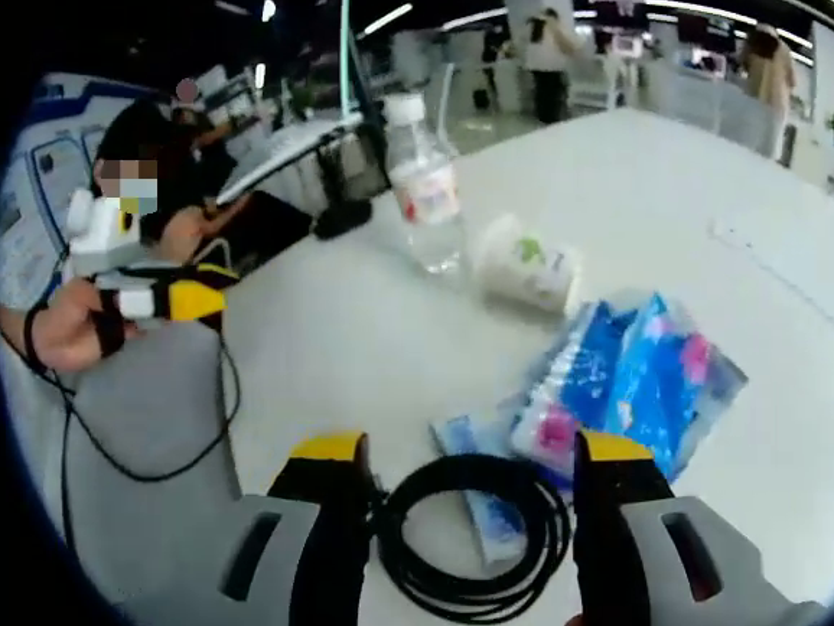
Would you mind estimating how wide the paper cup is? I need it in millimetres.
~53mm.
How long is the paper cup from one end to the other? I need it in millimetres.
~83mm.
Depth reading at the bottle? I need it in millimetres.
~236mm.
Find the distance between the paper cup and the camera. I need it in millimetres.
~232mm.
